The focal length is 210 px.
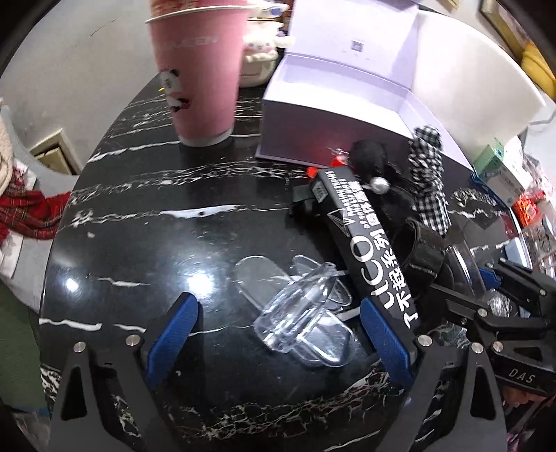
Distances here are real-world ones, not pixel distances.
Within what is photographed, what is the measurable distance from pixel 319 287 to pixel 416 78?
393mm

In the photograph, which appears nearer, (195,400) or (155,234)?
(195,400)

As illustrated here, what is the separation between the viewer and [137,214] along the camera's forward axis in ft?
0.464

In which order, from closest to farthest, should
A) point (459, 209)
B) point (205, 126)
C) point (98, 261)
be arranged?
point (98, 261)
point (205, 126)
point (459, 209)

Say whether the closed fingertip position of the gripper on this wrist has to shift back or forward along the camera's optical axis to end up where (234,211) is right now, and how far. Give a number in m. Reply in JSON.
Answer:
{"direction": "forward", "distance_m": 0.022}

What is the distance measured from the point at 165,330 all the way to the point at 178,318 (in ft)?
0.042

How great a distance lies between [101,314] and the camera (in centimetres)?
9.9

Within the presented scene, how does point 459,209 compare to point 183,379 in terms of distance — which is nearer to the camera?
point 183,379

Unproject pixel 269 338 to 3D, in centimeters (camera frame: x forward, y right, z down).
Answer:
(9.6, -0.4, 5.0)

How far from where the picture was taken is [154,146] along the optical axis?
18.4cm

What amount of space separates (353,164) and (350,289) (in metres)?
0.083

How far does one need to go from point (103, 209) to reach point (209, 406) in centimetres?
17.3

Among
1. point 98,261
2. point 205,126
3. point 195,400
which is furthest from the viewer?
point 205,126

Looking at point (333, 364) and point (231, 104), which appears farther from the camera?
point (231, 104)

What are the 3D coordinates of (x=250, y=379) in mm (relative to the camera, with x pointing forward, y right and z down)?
(97, -15, 80)

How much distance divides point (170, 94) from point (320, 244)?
17.1 cm

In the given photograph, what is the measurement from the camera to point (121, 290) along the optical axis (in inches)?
4.37

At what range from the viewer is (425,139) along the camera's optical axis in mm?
121

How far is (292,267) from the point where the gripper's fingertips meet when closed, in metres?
0.018

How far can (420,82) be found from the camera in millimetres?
233

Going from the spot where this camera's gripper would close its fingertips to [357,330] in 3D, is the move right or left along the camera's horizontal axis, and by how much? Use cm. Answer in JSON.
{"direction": "right", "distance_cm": 5.0}

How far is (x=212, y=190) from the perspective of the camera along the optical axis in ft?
0.526

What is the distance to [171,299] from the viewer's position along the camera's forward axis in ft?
0.376

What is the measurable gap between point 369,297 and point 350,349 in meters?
0.036

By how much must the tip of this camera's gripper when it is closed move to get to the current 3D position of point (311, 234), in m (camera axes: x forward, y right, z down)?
(0.019, 0.024, -0.035)

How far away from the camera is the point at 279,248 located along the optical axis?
141mm

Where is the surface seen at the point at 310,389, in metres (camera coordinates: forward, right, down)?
(0.097, 0.019, 0.088)
